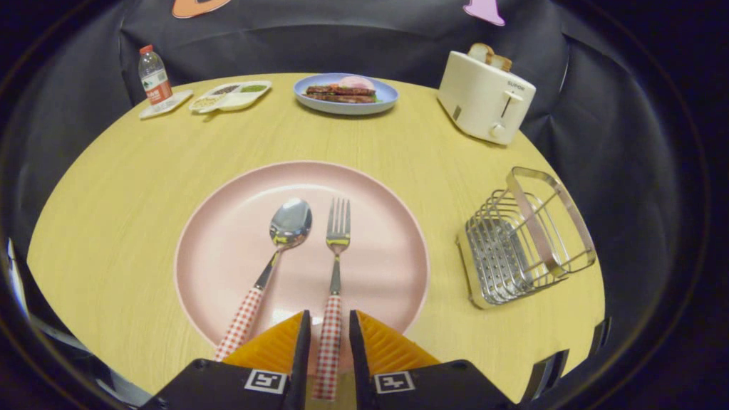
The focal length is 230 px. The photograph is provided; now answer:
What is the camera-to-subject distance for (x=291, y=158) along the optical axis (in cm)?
26.5

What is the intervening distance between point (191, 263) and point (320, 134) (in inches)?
10.04

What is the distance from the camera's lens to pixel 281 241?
0.179 metres

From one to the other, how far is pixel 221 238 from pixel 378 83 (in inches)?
18.44

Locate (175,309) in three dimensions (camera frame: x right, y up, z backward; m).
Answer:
(-0.150, -0.098, -0.118)

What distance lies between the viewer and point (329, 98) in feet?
1.131

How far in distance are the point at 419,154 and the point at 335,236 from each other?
19.4 centimetres

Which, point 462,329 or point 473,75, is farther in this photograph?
point 473,75

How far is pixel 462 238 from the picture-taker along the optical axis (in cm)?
20.8

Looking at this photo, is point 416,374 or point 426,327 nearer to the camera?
point 416,374

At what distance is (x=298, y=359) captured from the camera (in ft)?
0.258

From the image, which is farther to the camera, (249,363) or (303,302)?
(303,302)

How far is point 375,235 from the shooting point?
0.662ft

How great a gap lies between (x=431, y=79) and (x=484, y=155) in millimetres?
460

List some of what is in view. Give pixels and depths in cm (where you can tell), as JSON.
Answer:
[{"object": "spoon", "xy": [289, 226], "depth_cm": 18.5}, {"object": "pink plate", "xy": [214, 237], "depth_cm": 16.8}, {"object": "white toaster", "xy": [485, 98], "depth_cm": 30.8}, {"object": "snack tray", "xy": [231, 95], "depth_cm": 35.1}, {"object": "fork", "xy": [338, 237], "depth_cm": 19.4}, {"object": "water bottle", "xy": [154, 79]}]

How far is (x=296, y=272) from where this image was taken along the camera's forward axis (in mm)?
166

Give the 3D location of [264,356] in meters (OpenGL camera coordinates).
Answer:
(-0.043, -0.081, -0.076)

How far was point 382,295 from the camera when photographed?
6.39 inches
